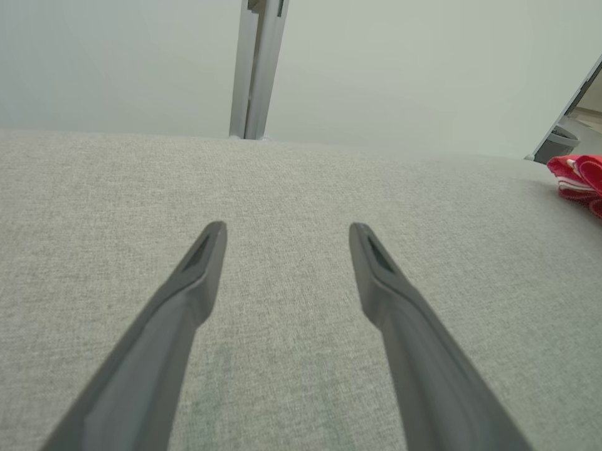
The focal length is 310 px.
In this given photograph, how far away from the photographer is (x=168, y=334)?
67mm

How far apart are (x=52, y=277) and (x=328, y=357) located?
0.147m

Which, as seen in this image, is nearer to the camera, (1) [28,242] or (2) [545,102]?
(1) [28,242]

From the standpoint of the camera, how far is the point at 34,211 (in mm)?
176

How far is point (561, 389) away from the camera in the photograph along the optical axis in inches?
6.95

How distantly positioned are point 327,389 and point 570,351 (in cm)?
16.9

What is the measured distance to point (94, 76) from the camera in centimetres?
46.6

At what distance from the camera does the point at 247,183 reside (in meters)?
0.253

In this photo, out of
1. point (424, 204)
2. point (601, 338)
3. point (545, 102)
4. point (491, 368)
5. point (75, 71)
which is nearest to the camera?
point (491, 368)

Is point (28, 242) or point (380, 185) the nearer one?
point (28, 242)

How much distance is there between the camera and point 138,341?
0.063 m

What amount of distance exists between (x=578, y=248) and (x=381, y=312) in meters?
0.336

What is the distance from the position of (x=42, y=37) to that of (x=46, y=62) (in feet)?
0.123

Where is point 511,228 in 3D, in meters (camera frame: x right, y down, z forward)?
(0.198, 0.003, 0.298)

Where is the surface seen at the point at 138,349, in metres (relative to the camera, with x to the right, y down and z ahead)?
(-0.034, 0.026, 0.062)

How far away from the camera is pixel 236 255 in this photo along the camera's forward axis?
18.8 centimetres

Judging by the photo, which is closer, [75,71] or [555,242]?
[555,242]

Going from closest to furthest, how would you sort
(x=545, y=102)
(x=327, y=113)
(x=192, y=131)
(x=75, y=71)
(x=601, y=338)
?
(x=601, y=338) → (x=75, y=71) → (x=192, y=131) → (x=327, y=113) → (x=545, y=102)

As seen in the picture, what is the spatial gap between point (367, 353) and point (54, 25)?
59.4 centimetres

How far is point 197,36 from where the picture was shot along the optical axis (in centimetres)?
48.5

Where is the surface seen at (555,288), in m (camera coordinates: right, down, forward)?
(0.197, 0.049, 0.244)

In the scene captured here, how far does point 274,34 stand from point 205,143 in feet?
1.125

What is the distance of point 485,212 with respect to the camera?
31.2cm
